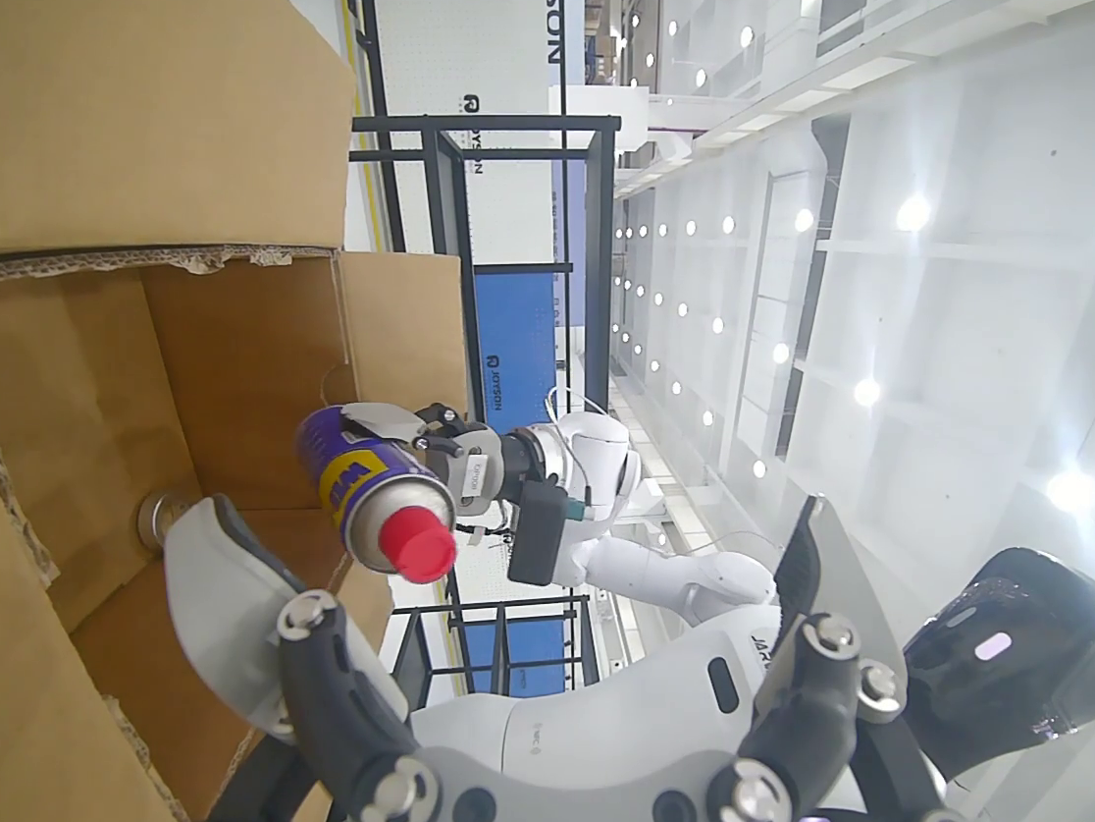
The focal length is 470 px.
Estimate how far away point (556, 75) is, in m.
2.54
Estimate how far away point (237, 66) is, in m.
0.18
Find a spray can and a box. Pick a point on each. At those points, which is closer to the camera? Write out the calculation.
Spray can: at (390, 510), depth ≈ 25.0 cm
Box: at (171, 301), depth ≈ 35.1 cm
Compare the depths: 25.0 < 35.1
Closer: spray can
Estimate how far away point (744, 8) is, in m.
4.69
